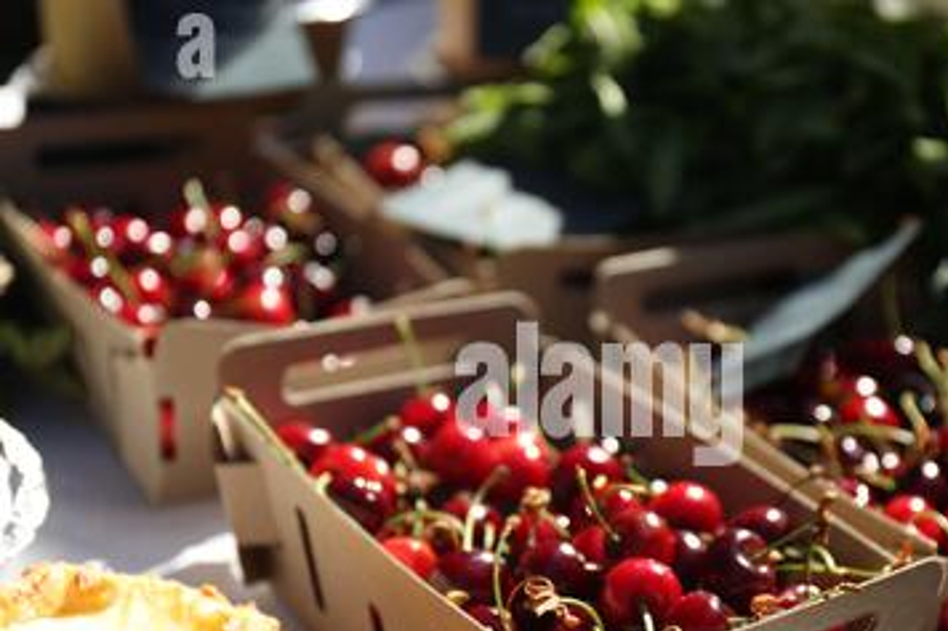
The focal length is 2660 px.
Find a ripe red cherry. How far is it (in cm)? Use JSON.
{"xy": [358, 483], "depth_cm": 85.9}
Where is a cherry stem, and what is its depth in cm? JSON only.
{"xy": [102, 254], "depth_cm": 105.4}
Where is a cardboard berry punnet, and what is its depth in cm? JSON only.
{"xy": [438, 629], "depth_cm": 78.5}
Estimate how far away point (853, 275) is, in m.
1.024
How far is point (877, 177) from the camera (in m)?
1.111
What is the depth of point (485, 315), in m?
0.973
